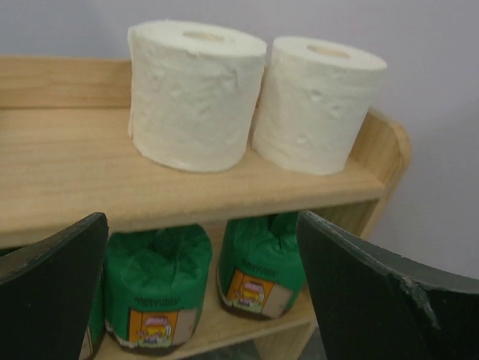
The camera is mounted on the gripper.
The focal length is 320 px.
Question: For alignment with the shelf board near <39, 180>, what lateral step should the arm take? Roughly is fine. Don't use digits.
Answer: Left: one hundred twenty-five millimetres

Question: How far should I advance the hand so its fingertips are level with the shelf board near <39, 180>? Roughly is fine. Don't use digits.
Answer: Seventy-four millimetres

